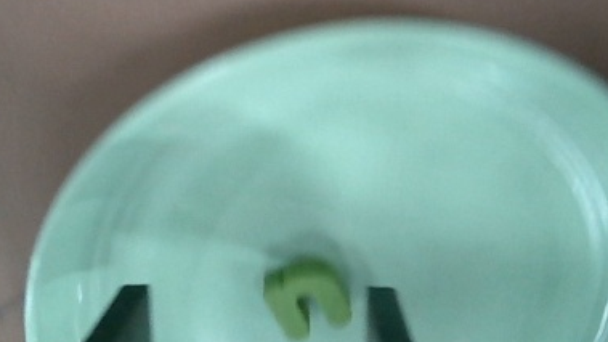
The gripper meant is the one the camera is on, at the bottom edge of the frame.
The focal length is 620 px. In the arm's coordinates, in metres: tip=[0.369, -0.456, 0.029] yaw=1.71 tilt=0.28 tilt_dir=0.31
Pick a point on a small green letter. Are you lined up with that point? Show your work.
Small green letter: pixel (305, 296)
Where the gripper would land: (257, 269)
Gap right in the image ≈ 0.015 m
Gap up in the image ≈ -0.012 m
Image right, in the arm's axes = (cos(yaw), sin(yaw)) = (cos(1.71), sin(1.71)) = (-0.139, 0.990)
Image up, in the arm's axes = (-sin(yaw), cos(yaw)) = (-0.990, -0.139)
Move = gap right × image right + gap up × image up = 0.015 × (-0.139, 0.990) + (-0.012) × (-0.990, -0.139) = (0.010, 0.017) m
Goal = tip + move = (0.369, -0.456) + (0.010, 0.017) = (0.379, -0.439) m
Distance to move = √(0.010² + 0.017²) = 0.01972 m
Lined up (within 0.02 m)? 0.01972 < 0.02, so yes
